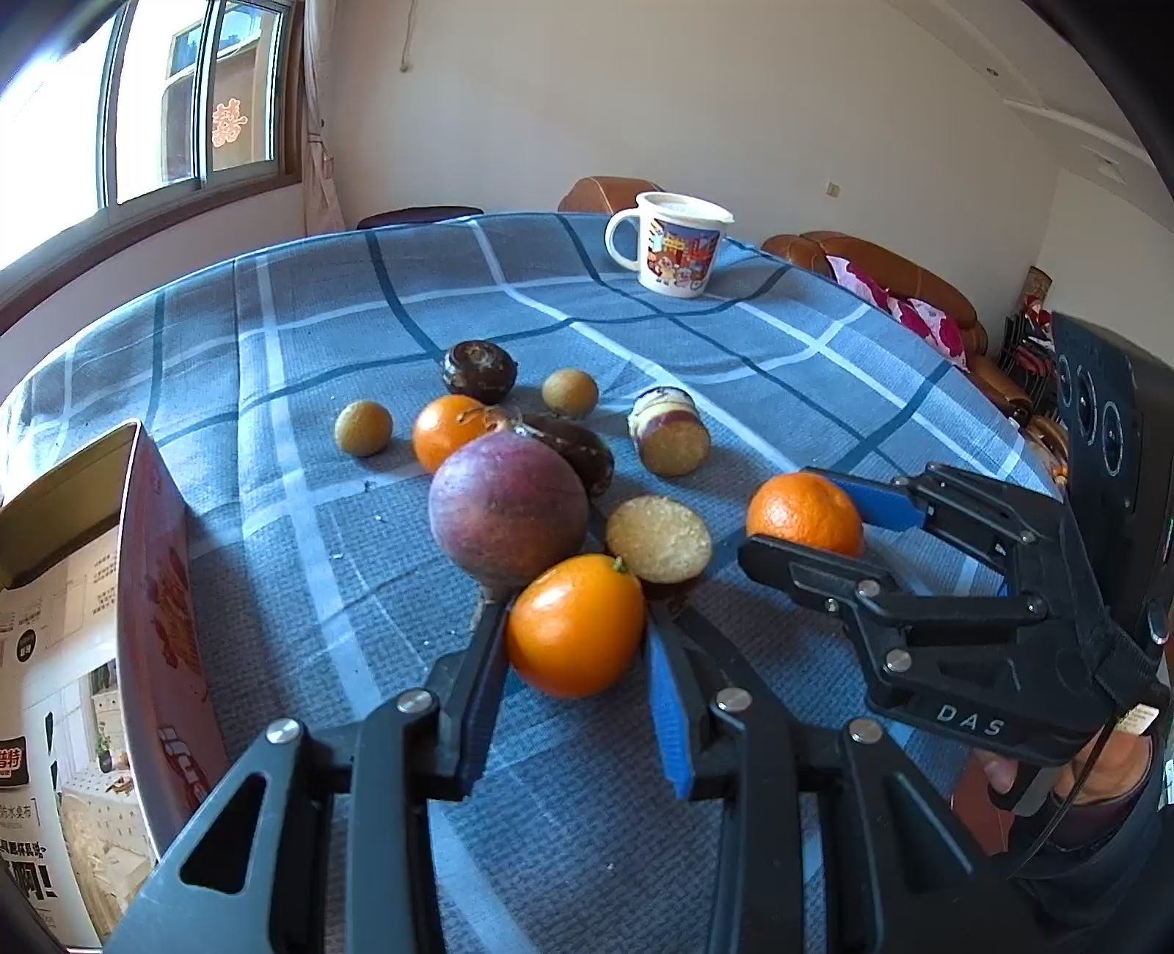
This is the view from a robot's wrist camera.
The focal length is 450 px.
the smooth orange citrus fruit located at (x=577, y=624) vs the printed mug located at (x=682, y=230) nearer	the smooth orange citrus fruit
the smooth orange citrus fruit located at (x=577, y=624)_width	1.5 in
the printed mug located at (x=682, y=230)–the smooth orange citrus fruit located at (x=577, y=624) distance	15.6 in
